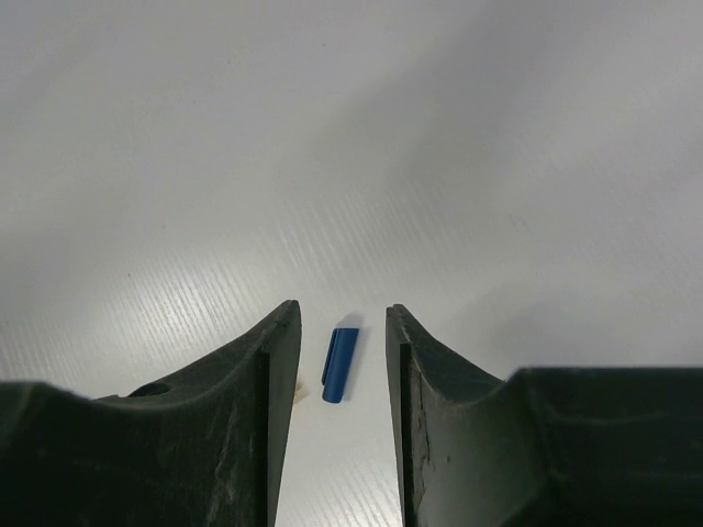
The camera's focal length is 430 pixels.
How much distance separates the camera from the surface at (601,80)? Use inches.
Approx. 8.8 in.

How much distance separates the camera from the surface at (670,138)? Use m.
Approx. 0.216 m.

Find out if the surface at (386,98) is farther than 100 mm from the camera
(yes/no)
Yes.

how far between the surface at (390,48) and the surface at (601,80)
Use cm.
Approx. 11.5 cm.

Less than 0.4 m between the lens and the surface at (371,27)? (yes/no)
Yes.

